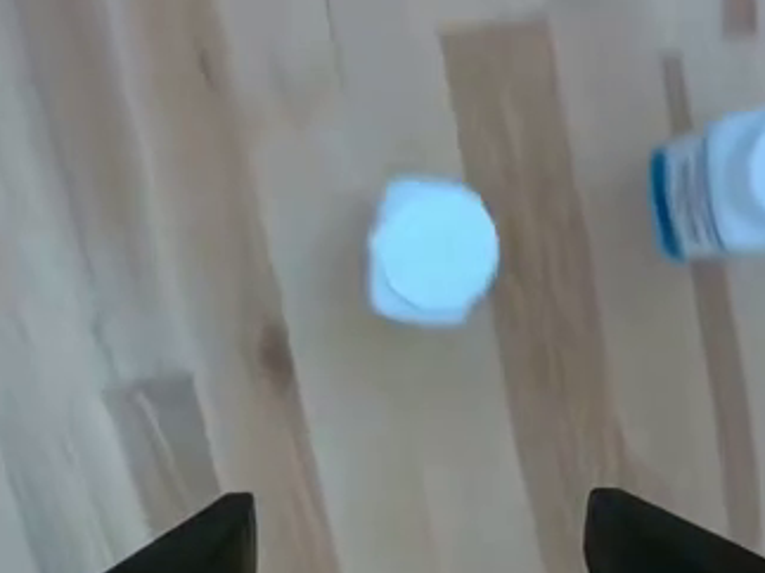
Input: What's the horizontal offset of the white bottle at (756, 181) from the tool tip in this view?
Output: 4.8 in right.
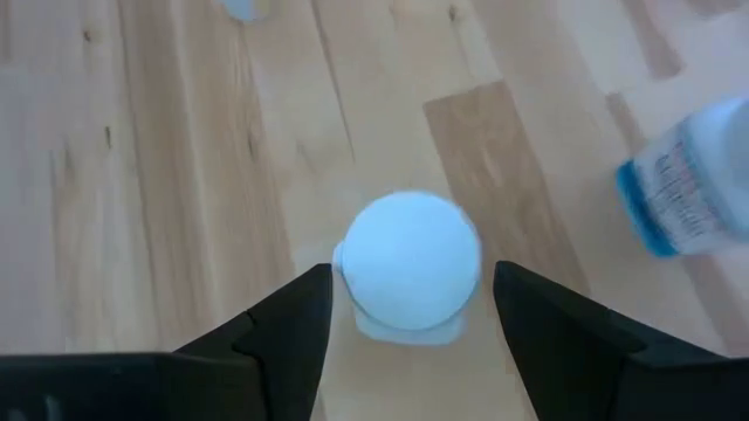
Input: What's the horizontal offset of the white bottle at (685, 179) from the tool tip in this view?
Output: 4.0 in right.
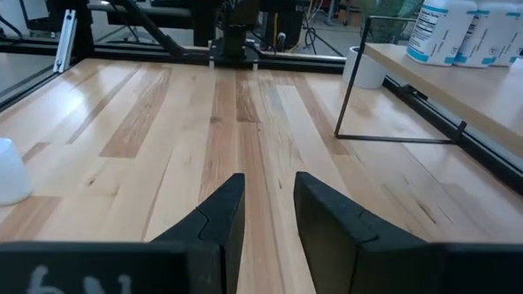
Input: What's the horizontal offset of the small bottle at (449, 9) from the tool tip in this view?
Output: 7.5 in right.
